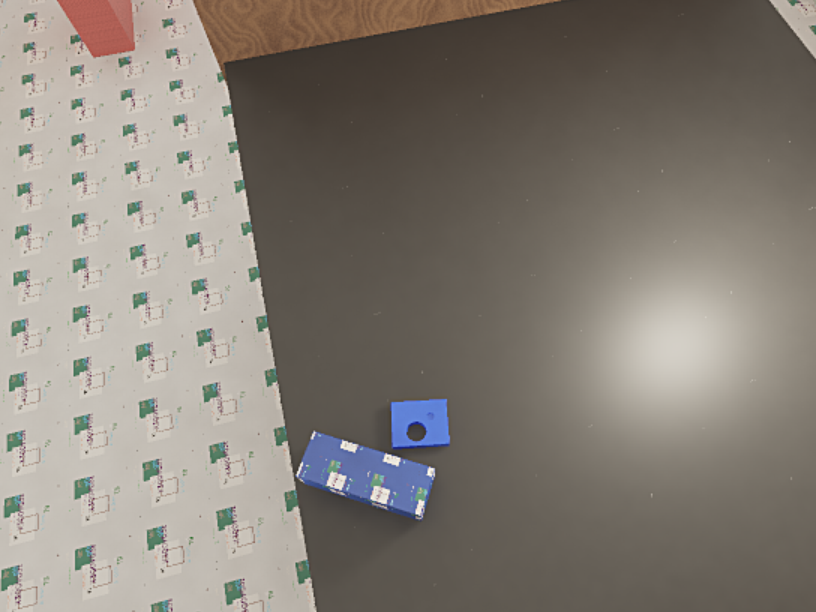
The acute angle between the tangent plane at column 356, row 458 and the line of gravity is 90°.
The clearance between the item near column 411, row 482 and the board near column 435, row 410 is 2 centimeters.
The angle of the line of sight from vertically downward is 27°.
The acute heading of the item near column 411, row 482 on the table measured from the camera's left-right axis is 18°.
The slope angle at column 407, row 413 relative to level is 0°.
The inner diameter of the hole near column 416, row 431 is 3 centimeters.
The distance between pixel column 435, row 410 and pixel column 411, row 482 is 12 centimeters.
